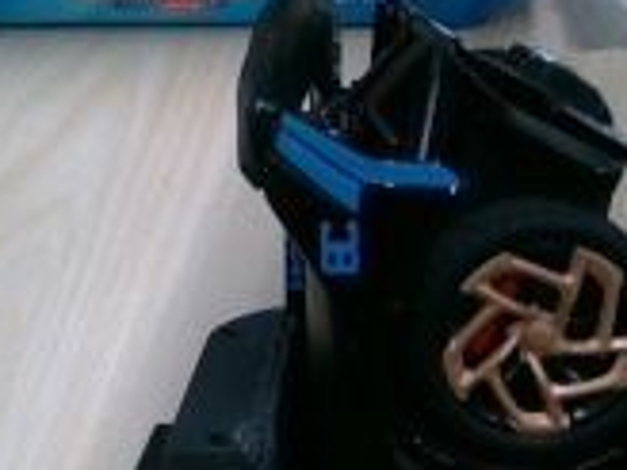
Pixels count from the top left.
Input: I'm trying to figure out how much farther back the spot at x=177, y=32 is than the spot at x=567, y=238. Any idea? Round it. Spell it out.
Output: Twenty centimetres.
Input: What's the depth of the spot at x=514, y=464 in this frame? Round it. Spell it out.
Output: Seven centimetres.
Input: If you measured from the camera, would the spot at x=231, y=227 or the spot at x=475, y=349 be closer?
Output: The spot at x=475, y=349.
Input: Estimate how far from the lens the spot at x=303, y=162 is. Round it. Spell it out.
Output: Eight centimetres.
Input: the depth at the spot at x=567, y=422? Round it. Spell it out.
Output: Seven centimetres.
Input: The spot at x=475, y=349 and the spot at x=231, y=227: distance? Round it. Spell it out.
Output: Sixteen centimetres.
